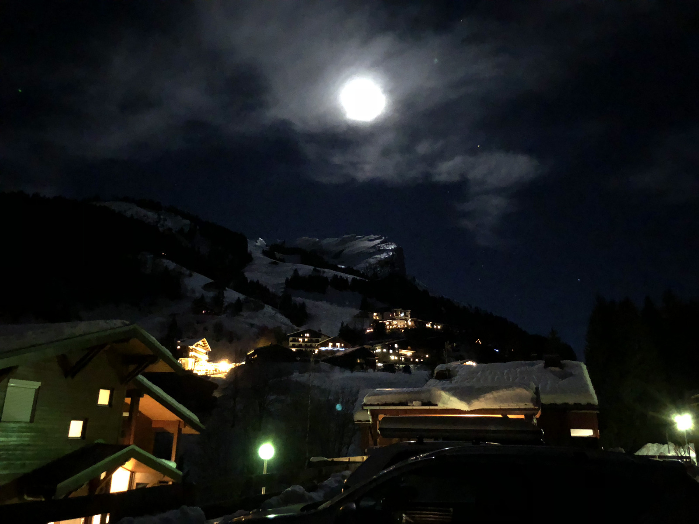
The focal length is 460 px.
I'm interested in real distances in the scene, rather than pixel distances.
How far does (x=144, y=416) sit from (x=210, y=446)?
70.5 ft

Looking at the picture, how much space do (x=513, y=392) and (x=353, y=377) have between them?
54031mm

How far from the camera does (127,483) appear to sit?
640 inches

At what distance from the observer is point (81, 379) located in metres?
14.2

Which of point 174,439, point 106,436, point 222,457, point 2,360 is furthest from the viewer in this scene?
point 222,457

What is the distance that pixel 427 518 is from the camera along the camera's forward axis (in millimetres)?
4055

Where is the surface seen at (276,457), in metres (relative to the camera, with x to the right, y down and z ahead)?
(-6.20, 16.55, 38.88)

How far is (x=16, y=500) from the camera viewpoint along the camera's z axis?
11.8 metres

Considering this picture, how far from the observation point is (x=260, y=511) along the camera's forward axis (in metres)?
4.50

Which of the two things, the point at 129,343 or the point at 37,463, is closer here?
the point at 37,463

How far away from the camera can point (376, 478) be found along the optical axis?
149 inches

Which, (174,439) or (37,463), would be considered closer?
(37,463)

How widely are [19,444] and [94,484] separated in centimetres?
280

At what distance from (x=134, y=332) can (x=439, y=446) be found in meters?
13.1

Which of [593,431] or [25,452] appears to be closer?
[25,452]

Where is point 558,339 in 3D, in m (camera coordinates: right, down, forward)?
(30.45, 11.34, 66.75)

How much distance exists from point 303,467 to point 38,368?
36.7 ft

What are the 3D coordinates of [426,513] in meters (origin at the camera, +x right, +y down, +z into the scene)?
(0.68, 2.22, 4.06)

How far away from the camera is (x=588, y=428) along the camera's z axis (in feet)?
57.9

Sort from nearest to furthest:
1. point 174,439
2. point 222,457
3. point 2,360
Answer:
1. point 2,360
2. point 174,439
3. point 222,457

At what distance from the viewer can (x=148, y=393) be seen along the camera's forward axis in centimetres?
1784

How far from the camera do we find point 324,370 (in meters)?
72.7

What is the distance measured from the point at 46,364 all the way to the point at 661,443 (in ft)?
127
